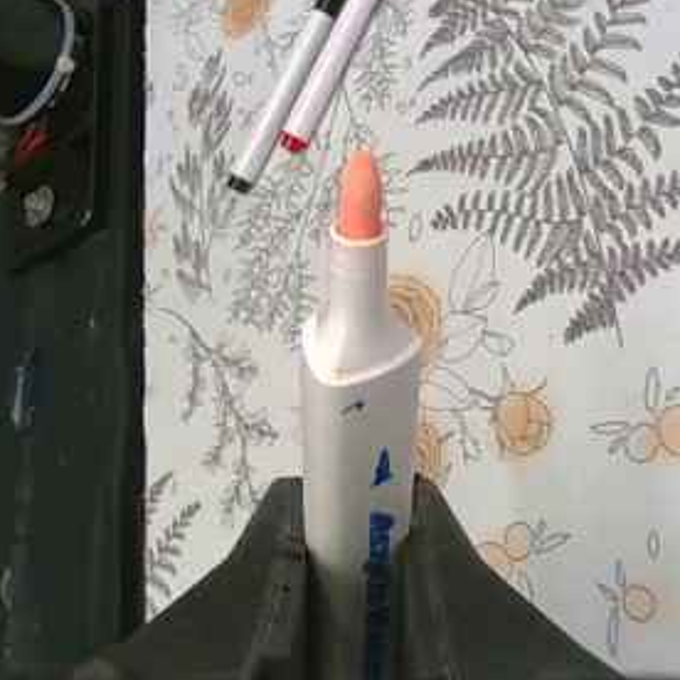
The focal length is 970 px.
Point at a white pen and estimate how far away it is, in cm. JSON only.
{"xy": [360, 353], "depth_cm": 9.4}
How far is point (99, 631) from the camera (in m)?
0.35
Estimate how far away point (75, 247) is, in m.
0.43
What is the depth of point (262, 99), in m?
0.37
